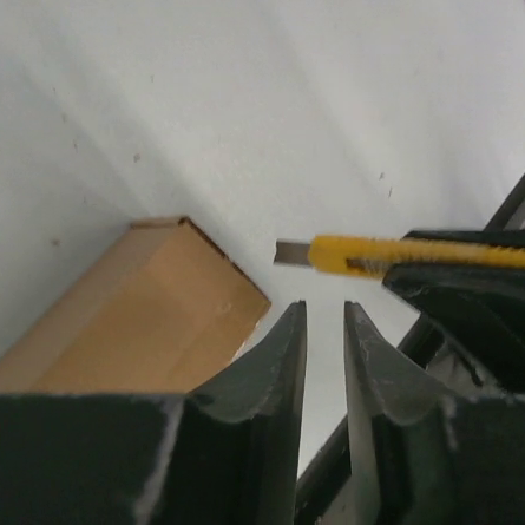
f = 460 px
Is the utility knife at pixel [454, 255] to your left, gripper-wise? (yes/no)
no
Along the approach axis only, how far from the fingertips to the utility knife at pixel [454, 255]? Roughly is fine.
26 mm
